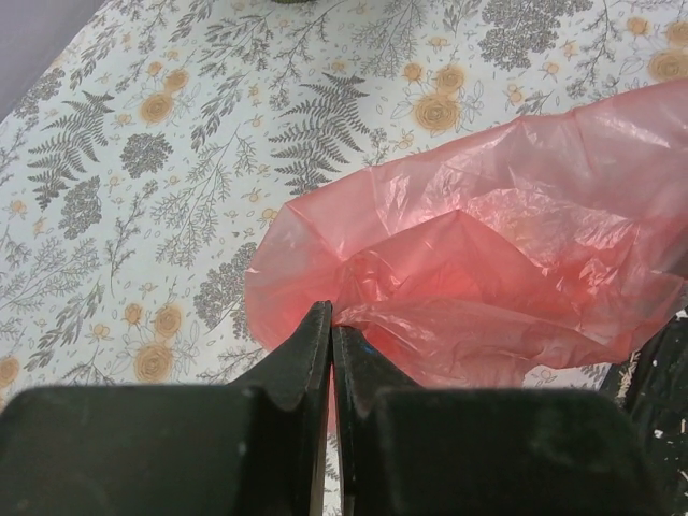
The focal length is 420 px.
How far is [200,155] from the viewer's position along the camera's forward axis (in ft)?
1.486

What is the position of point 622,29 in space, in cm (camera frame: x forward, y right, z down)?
(41.3, 28.5, -23.0)

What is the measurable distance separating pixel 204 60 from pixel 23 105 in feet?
0.794

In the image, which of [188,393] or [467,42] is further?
[467,42]

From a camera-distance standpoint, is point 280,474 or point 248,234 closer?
point 280,474

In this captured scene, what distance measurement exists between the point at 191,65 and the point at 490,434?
0.552m

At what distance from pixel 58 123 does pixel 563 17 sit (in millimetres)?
579

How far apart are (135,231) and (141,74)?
8.05 inches

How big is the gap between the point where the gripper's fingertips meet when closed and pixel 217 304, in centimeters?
27.5

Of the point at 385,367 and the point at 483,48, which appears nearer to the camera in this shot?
the point at 385,367

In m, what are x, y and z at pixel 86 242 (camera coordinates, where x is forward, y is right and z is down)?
(0.446, -0.266, -0.021)

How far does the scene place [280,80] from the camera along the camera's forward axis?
464 millimetres

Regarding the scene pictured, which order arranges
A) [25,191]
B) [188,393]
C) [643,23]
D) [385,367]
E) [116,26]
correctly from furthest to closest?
[116,26] → [25,191] → [643,23] → [385,367] → [188,393]

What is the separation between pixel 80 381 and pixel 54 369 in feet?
0.108

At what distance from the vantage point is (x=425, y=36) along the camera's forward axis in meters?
0.449

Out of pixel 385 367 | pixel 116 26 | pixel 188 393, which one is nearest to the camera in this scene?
pixel 188 393

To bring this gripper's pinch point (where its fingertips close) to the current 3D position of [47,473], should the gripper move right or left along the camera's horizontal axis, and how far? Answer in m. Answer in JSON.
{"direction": "left", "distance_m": 0.019}

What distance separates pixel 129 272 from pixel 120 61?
277mm

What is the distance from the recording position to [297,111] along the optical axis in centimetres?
44.9

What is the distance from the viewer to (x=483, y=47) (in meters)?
0.433

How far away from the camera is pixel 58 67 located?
1.734 feet

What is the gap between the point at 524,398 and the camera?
0.109 ft

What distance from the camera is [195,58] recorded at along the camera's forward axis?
0.494m

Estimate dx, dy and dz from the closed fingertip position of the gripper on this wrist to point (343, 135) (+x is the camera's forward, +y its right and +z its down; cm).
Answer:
(28.1, 0.9, -14.6)

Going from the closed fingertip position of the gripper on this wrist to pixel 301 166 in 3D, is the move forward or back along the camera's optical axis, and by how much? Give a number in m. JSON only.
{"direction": "forward", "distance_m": 0.279}

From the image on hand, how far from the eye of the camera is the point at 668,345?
1.085 ft

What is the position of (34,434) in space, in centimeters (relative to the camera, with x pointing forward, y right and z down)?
(3.1, -2.3, 1.3)
